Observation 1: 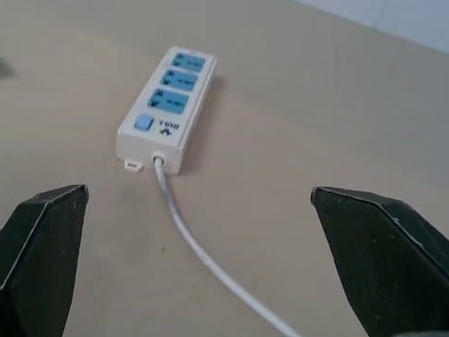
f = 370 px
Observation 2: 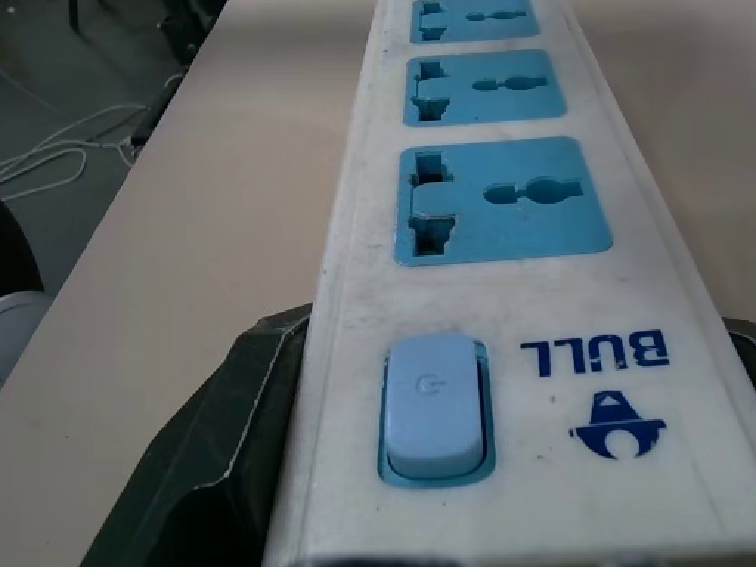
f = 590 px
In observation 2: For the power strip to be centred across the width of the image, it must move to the left.
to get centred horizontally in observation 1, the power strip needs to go right.
